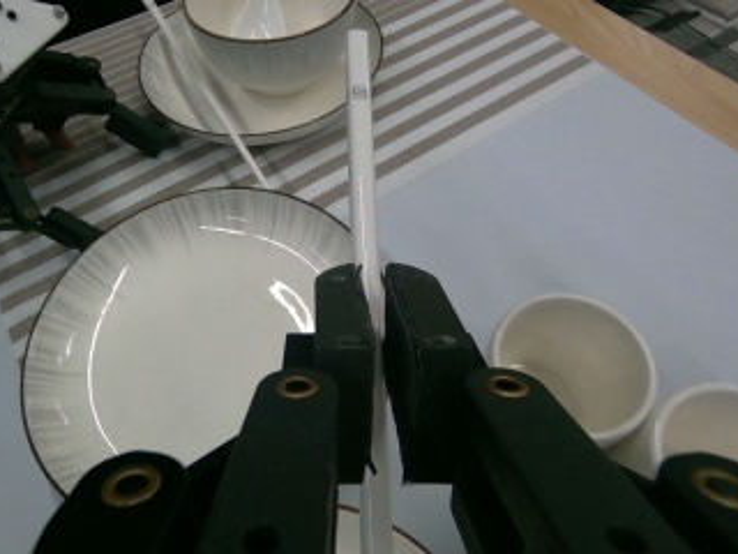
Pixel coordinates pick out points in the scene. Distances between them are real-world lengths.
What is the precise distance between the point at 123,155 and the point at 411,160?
20.8 centimetres

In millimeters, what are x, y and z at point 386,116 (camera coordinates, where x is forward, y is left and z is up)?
(369, -12, 118)

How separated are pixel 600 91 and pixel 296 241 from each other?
262 millimetres

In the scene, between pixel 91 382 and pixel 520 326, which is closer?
pixel 520 326

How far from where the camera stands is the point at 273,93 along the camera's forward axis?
0.348 meters

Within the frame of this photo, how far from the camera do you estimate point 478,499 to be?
0.072 metres

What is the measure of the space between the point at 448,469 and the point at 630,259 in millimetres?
271

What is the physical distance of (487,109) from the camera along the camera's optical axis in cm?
37.3

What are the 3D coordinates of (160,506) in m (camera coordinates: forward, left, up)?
(0.052, 0.022, -0.024)

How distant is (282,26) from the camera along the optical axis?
1.183ft

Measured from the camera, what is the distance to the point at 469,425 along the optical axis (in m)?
0.072

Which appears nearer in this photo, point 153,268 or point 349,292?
point 349,292

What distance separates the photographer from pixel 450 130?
362 millimetres

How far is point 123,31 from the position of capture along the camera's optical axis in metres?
0.426

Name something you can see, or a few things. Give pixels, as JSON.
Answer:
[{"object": "slim white chopstick", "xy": [360, 148]}]

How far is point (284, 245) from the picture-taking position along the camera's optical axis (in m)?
0.286

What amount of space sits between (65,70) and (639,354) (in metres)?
0.354

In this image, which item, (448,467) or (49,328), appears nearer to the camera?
(448,467)
